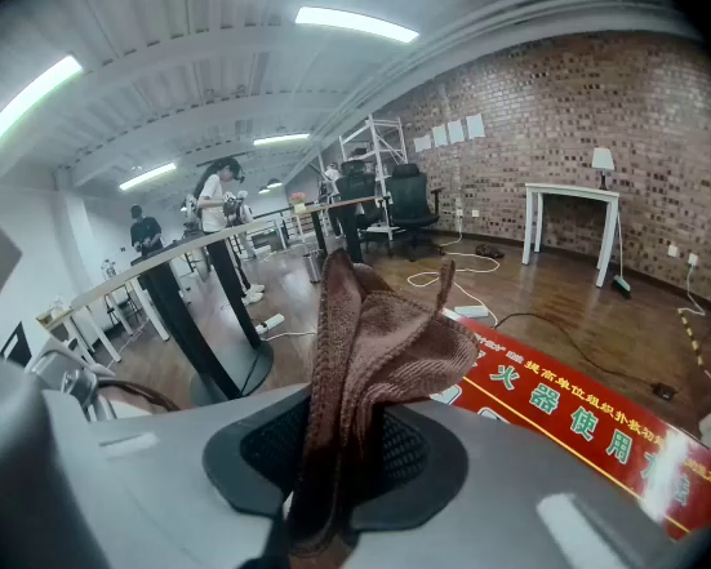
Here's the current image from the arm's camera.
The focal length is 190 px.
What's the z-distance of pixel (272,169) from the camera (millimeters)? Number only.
4742
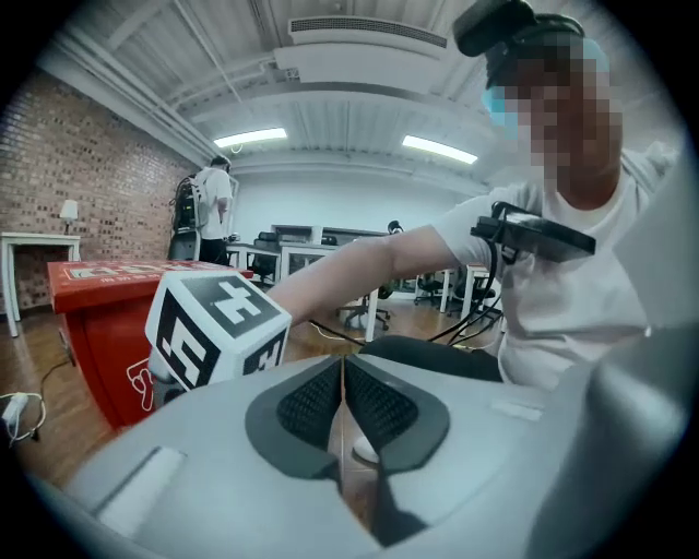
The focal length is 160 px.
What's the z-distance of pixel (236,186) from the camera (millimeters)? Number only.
2463
